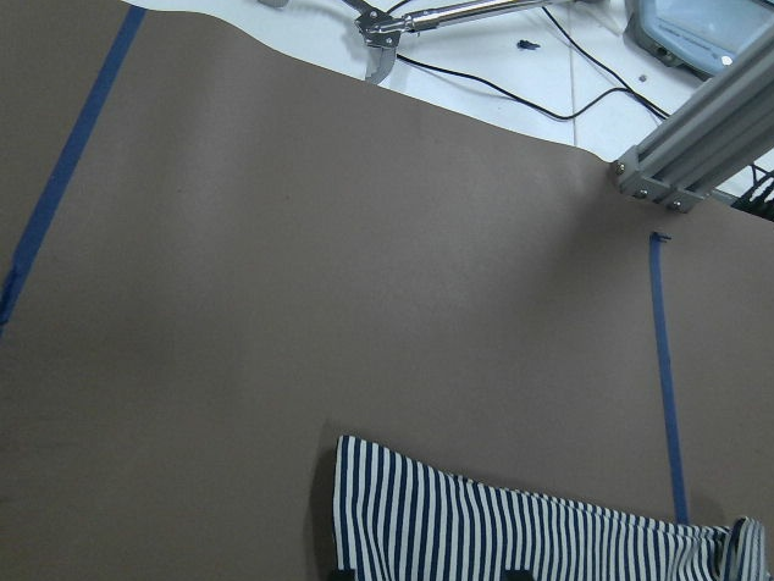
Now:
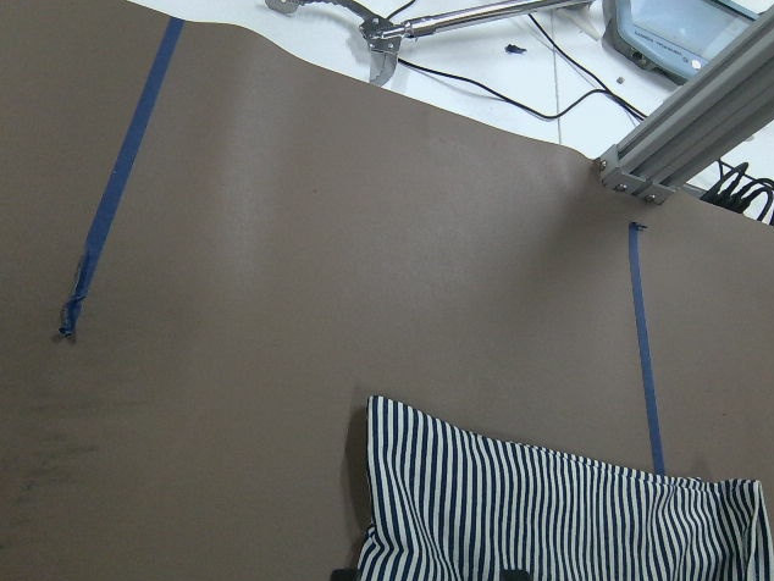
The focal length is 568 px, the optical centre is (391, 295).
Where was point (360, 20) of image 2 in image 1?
[357, 13]
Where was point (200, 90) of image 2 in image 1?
[161, 86]
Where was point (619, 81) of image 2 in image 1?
[642, 78]
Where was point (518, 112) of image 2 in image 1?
[529, 113]
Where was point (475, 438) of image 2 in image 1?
[464, 485]
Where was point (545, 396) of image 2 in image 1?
[548, 433]
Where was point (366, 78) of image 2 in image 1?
[362, 76]
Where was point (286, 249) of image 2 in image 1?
[249, 264]
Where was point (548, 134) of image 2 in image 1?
[562, 136]
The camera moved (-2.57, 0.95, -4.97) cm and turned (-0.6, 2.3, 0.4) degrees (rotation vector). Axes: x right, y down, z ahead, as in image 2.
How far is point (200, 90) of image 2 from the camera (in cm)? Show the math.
In image 1: (161, 86)
Lens distortion: small
Corrected for the turn = (161, 86) rotated by (0.6, -2.3, -0.4) degrees = (132, 77)
Shift in x = 132 - 200 = -68 px
Pixels from centre = 132 - 391 = -259 px
Depth = (focal length · move right - pixels from centre · move ahead) / shift = (568 · (-2.57) - (-259) · (-4.97)) / (-68) = (-1459.76 - 1287.23) / (-68) = -2746.99 / (-68) = 40.4 cm
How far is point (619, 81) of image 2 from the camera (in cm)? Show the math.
In image 1: (642, 78)
Lens distortion: small
Corrected for the turn = (642, 78) rotated by (0.6, -2.3, -0.4) degrees = (615, 73)
Shift in y = 73 - 81 = -8 px, too small to triangulate
Depth by eye ≈ 77.3 cm
